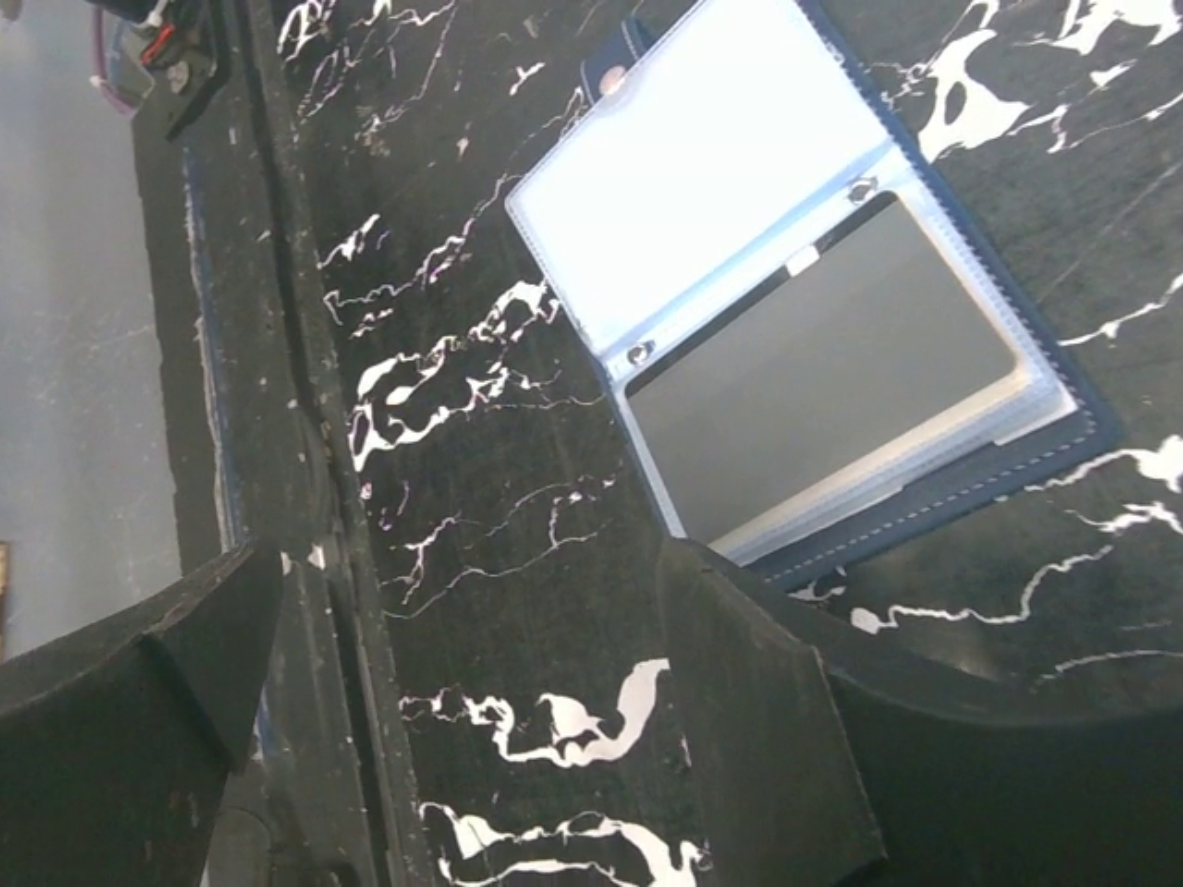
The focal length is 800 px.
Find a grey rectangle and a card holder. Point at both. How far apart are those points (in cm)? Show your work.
Grey rectangle: pixel (865, 346), depth ~ 18.7 cm
Card holder: pixel (740, 193), depth ~ 21.2 cm
Gap in the image plane ~ 4.9 cm
Depth gap = 21.2 - 18.7 = 2.5 cm
Distance = sqrt(gap in the image plane**2 + depth gap**2) = sqrt(4.9**2 + 2.5**2) = 5.5 cm
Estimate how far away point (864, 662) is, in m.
0.09
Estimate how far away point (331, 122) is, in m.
0.37
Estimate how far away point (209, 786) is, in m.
0.11
